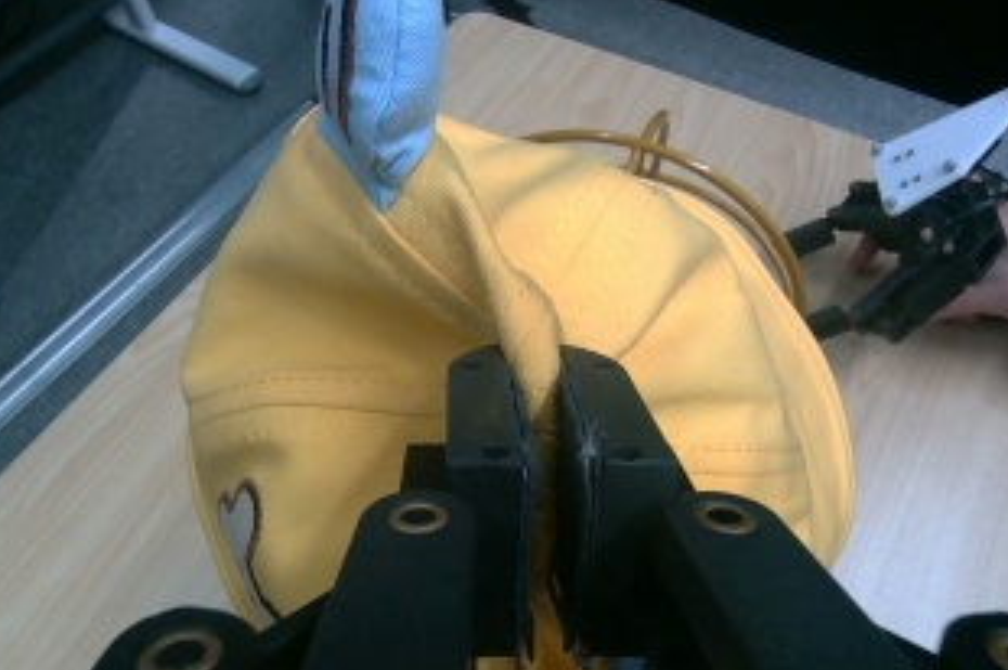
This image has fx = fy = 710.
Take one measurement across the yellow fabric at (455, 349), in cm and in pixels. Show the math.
Physical size ≈ 14.3 cm
Endpoints: (182, 379), (793, 312)
Size in pixels = √((793 - 182)² + (379 - 312)²) = 615 px
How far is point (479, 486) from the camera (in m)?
0.081
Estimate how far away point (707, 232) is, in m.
0.163
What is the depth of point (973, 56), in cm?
136.5
